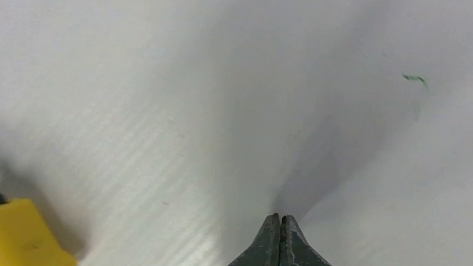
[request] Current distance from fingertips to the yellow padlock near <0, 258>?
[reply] Approximately 10.0 centimeters
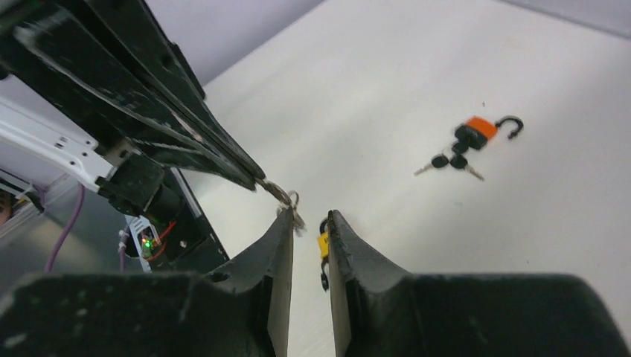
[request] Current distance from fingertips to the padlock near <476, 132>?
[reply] Approximately 40.8 centimeters
